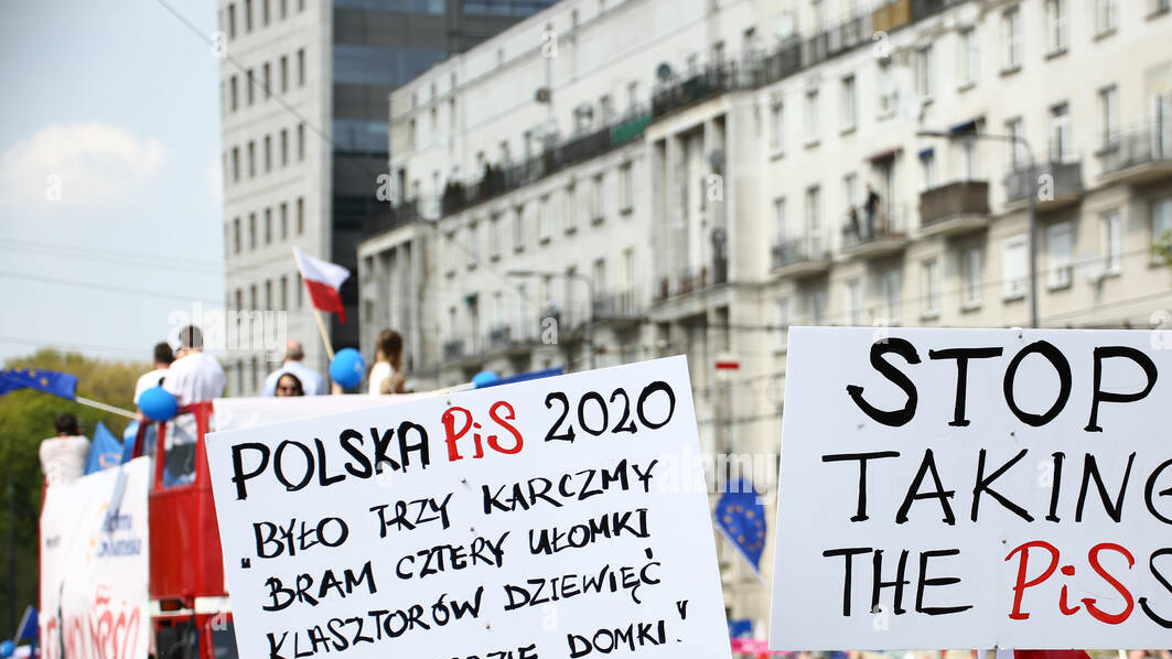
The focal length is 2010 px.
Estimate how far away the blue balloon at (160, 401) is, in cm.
1498.4
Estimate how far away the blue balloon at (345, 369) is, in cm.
1549.2
